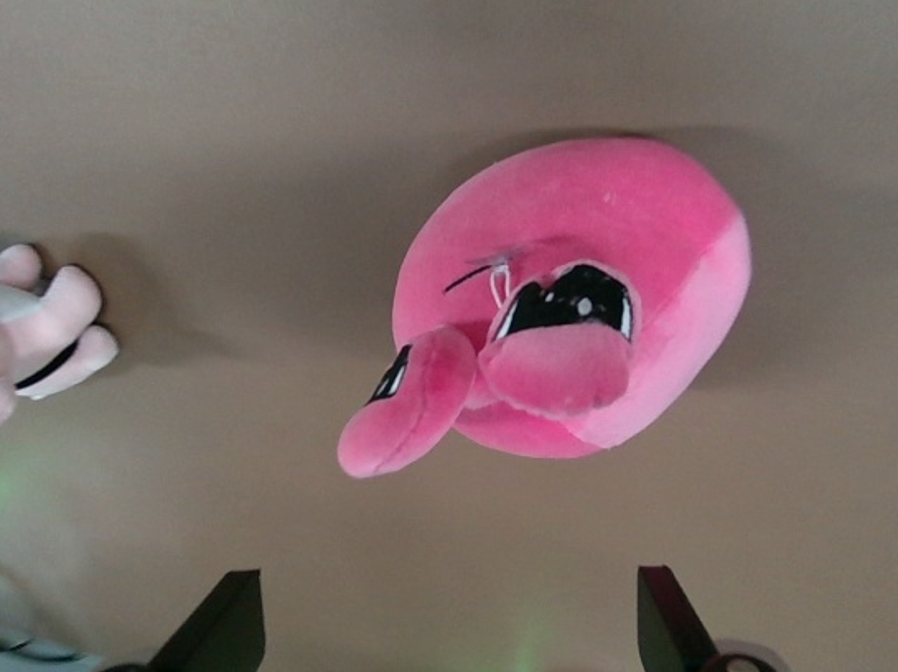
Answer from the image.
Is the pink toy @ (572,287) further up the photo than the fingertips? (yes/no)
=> yes
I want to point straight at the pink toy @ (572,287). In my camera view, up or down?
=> up
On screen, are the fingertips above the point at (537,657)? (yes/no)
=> yes
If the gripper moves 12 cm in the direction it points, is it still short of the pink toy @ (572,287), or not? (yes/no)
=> no
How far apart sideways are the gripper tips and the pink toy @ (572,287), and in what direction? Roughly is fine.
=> 4 cm to the right
